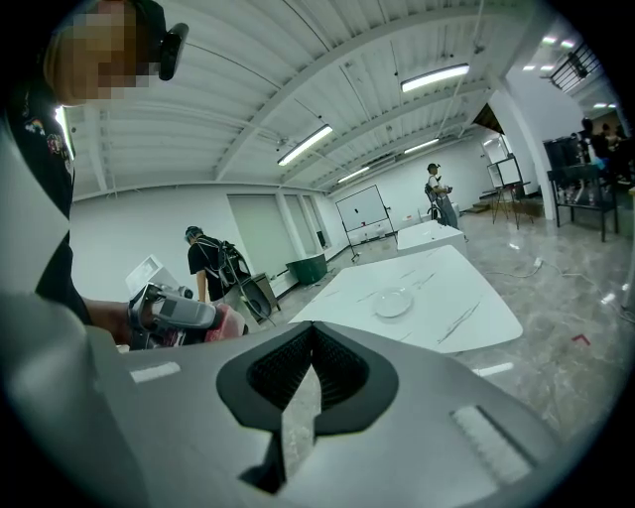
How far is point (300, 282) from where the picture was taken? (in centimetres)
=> Estimated at 392 centimeters.
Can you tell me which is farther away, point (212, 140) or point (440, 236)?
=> My answer is point (212, 140).
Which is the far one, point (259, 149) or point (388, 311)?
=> That would be point (259, 149).
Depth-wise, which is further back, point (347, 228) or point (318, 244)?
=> My answer is point (318, 244).
